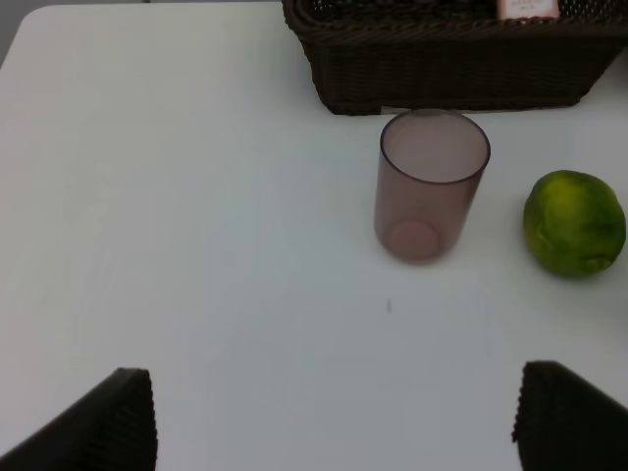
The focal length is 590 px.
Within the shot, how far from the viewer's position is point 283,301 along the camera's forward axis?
0.42 meters

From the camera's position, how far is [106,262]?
0.43 metres

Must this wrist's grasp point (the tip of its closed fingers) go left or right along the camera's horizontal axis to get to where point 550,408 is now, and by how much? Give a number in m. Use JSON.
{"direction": "right", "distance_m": 0.038}

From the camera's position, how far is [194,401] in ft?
1.22

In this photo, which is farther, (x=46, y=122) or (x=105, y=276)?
(x=46, y=122)

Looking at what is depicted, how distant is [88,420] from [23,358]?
0.33 m

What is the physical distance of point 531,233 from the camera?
1.387ft

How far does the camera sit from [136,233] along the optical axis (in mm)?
452

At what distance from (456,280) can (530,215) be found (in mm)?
69

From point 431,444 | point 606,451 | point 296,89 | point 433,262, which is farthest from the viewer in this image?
point 296,89

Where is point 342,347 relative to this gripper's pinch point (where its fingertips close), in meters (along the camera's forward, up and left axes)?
(0.274, -0.043, -0.013)

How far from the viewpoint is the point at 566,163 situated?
503 mm

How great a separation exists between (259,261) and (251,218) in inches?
1.64

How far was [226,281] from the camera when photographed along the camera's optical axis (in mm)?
428

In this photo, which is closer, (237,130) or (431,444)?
(431,444)

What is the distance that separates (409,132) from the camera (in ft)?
1.28

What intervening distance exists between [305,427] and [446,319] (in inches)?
4.83

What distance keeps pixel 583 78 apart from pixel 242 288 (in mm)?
331

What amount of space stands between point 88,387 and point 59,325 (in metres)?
0.05

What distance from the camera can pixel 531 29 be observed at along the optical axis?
0.44 m

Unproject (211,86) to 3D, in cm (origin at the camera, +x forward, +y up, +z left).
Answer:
(55.6, 14.1, 10.0)

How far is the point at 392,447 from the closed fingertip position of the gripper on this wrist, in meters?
0.26

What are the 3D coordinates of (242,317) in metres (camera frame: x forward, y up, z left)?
(0.410, -0.054, 0.052)

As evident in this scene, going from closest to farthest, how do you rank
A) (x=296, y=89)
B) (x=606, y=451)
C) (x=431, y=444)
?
(x=606, y=451) → (x=431, y=444) → (x=296, y=89)

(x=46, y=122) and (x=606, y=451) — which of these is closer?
(x=606, y=451)

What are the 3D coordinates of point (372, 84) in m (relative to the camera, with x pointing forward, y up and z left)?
(0.498, 0.128, -0.045)

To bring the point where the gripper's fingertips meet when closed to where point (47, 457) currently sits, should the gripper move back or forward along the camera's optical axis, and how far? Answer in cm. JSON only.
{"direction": "back", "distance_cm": 3.7}
